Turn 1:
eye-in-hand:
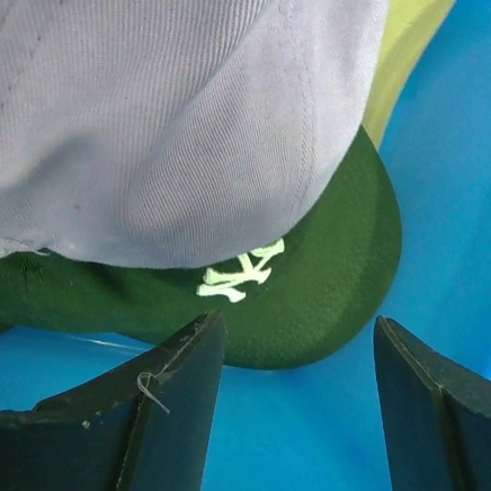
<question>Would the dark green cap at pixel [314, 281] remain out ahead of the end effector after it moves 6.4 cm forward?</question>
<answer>No.</answer>
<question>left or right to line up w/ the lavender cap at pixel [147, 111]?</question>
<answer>left</answer>
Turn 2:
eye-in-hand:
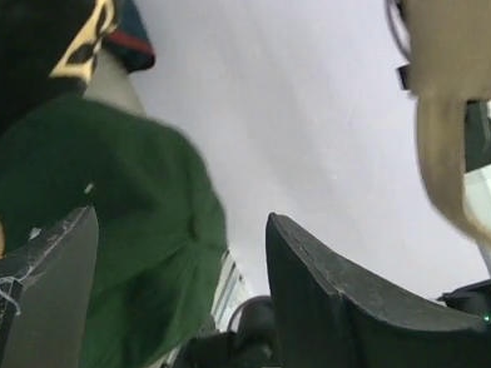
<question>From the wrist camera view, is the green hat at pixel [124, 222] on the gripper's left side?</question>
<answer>Yes.</answer>
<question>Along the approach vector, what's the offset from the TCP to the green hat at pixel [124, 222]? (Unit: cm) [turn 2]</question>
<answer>5.7</answer>
